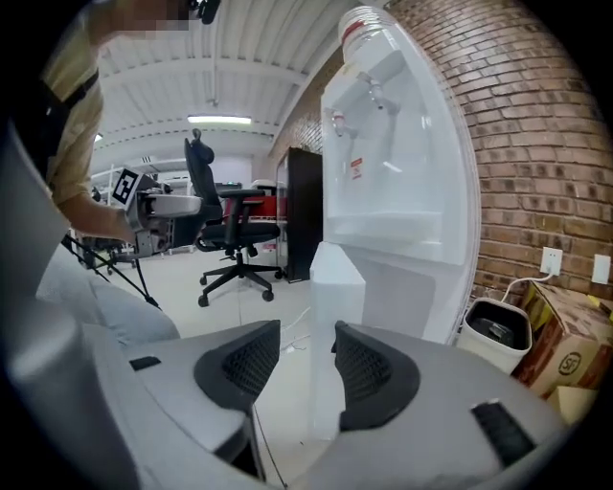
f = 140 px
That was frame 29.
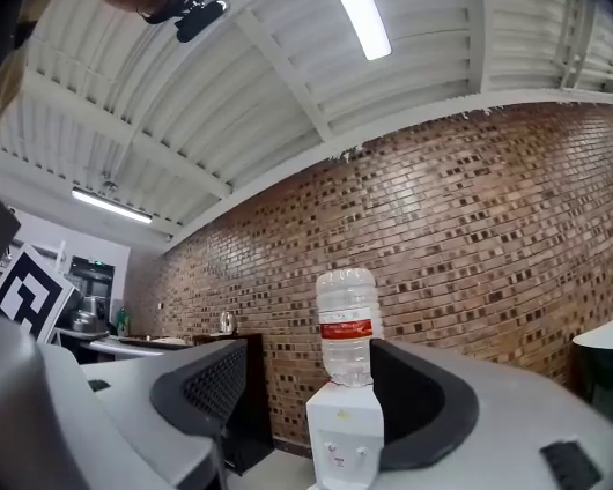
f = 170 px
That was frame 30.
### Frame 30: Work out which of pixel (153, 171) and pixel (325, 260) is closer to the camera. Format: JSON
{"result": "pixel (325, 260)"}

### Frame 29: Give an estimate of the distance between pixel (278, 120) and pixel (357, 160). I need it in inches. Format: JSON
{"result_in": 143.2}

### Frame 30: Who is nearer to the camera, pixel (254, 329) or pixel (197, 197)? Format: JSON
{"result": "pixel (254, 329)"}

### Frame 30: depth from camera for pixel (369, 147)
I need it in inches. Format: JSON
{"result_in": 52.1}

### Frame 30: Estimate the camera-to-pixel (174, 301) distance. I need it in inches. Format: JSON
{"result_in": 87.8}

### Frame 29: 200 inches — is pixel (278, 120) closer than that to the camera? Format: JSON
{"result": true}

